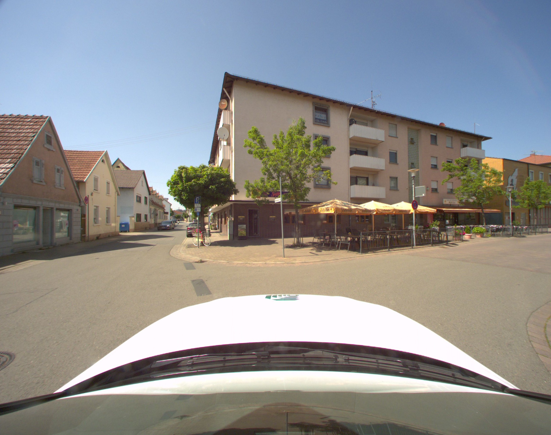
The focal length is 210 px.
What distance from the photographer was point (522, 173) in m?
31.3

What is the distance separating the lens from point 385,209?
11.6 m

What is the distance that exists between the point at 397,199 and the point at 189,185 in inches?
803

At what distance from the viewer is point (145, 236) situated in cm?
2020

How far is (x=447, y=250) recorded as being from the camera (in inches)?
420

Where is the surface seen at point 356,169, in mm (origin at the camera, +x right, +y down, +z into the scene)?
(7464, -4467, 19966)

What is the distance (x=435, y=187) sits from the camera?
79.6 ft

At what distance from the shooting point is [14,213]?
9842 mm

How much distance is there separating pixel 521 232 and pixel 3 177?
3642 cm

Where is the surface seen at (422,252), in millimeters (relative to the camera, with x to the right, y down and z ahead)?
(7109, 1784, 10248)

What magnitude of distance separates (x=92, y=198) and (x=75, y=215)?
2.83 metres

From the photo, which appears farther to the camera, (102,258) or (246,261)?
(102,258)

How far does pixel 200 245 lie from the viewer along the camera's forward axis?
13.3 m

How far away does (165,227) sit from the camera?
105 ft

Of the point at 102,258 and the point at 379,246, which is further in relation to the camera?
the point at 379,246

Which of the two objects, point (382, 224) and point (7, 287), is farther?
point (382, 224)

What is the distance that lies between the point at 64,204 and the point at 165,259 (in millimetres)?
10341

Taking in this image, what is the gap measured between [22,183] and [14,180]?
50 cm

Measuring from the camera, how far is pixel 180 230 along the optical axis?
30.6 m

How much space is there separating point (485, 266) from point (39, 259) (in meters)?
17.6

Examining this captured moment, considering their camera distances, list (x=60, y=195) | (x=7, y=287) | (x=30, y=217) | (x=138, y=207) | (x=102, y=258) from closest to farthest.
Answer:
(x=7, y=287) < (x=102, y=258) < (x=30, y=217) < (x=60, y=195) < (x=138, y=207)

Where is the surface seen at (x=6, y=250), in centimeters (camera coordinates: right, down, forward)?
(-1246, 154, 943)

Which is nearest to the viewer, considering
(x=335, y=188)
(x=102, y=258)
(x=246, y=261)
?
(x=246, y=261)
